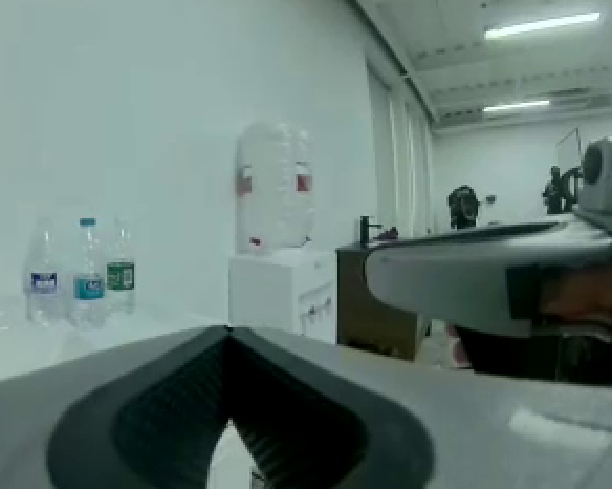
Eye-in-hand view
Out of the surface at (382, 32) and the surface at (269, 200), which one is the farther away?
the surface at (382, 32)
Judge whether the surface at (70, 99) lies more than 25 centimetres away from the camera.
yes
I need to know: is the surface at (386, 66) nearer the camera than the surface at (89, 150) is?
no
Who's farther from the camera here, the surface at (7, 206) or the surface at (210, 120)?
the surface at (210, 120)
